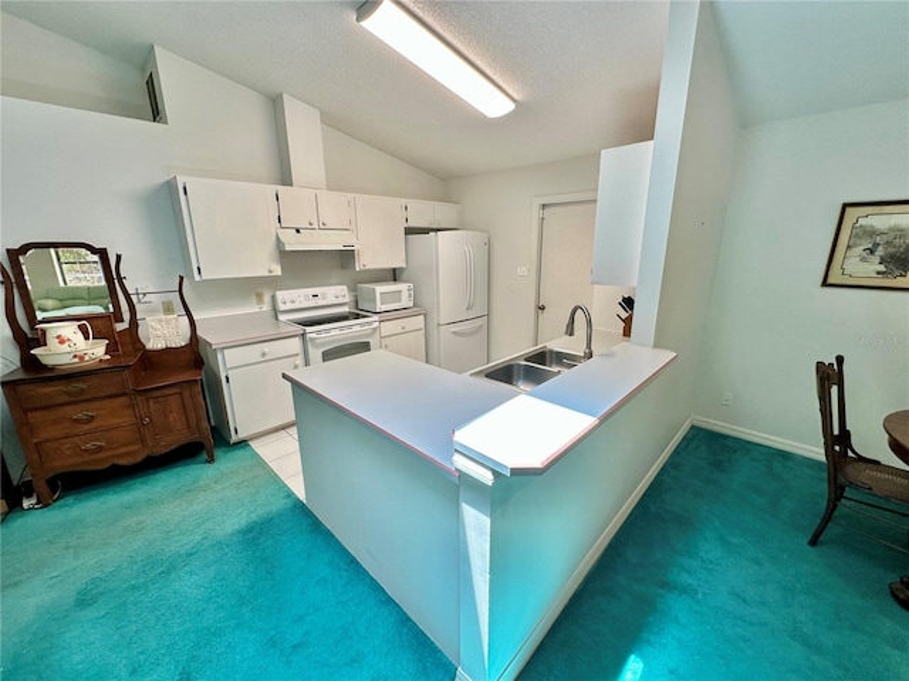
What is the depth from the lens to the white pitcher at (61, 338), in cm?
213.1
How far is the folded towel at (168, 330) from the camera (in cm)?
259.8
